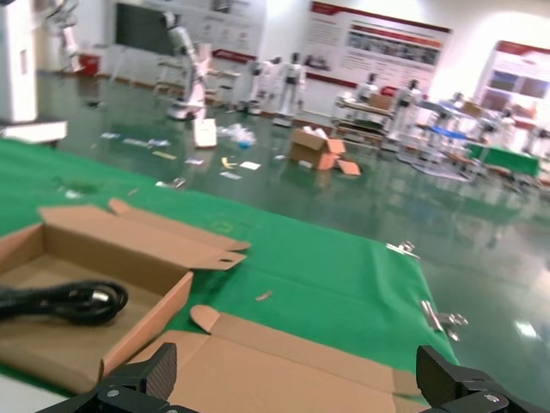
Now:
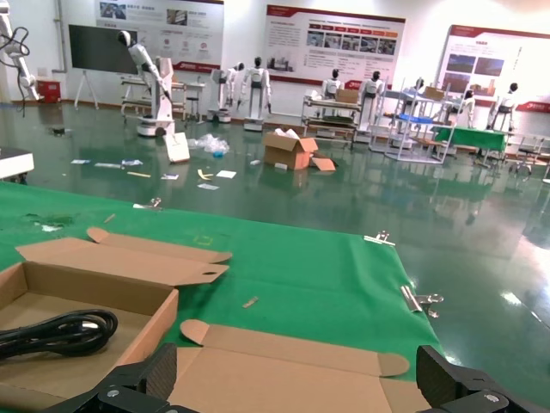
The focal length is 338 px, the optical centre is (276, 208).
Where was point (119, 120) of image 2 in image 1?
[151, 99]
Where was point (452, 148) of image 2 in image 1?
[483, 167]
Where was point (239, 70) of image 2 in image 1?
[275, 64]
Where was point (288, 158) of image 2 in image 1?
[313, 157]
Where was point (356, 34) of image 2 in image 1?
[397, 40]
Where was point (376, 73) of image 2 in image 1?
[414, 82]
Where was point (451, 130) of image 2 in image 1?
[484, 149]
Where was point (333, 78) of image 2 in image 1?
[369, 82]
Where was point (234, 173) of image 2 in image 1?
[257, 165]
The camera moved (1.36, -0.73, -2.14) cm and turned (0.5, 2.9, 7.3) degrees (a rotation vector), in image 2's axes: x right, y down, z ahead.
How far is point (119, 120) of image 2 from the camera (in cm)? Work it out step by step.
In image 1: (151, 99)
Lens distortion: small
Without the rotation = (151, 99) rotated by (-0.5, -2.9, -7.3) degrees = (119, 118)
Disparity in y = 118 - 120 = -2 px, too small to triangulate
Depth by eye ≈ 612.5 cm
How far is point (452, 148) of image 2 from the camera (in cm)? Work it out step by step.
In image 1: (483, 167)
Lens distortion: small
Without the rotation = (483, 167) rotated by (-0.5, -2.9, -7.3) degrees = (454, 147)
Disparity in x = 454 - 452 = 2 px, too small to triangulate
Depth by eye ≈ 615.5 cm
